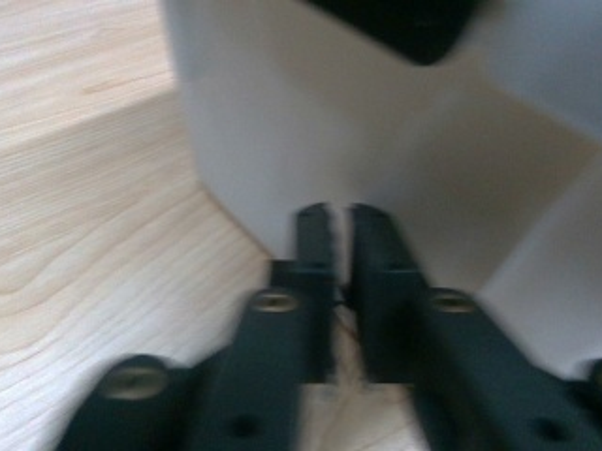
point (254, 160) vs the white wall seen at (354, 123) nearer: the white wall seen at (354, 123)
range to point (215, 175): 17.4 cm
point (125, 406) distance from viewpoint: 5.3 cm
measured distance the white wall seen at (354, 123) to point (215, 175): 9.7 cm
viewer distance to point (254, 91): 11.2 cm
estimated 3D distance, point (554, 121) to point (501, 109): 0.8 cm
estimated 3D distance, point (493, 352) to point (125, 406): 5.2 cm
point (501, 109) z distance from camera: 6.6 cm
